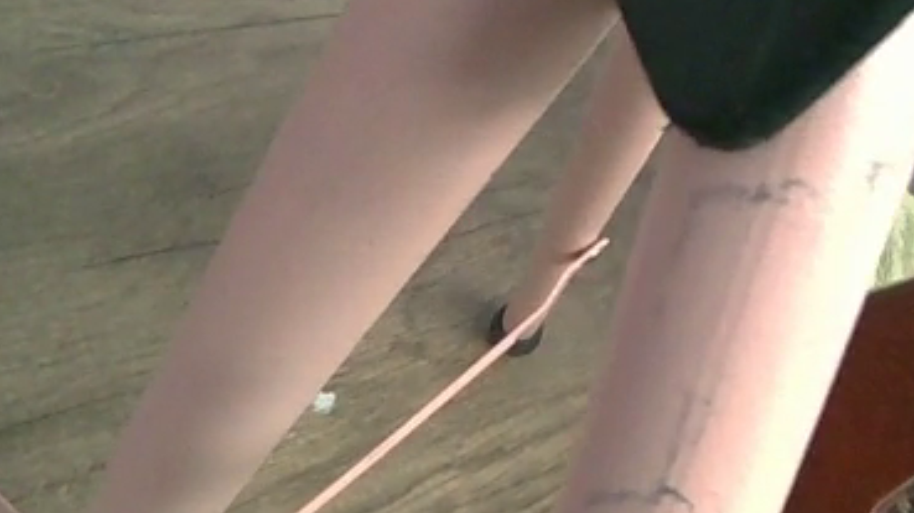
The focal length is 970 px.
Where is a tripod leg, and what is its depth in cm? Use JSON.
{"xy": [764, 239], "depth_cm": 5.1}
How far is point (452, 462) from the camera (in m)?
0.337
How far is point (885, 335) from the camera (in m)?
0.325
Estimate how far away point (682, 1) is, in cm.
4.9
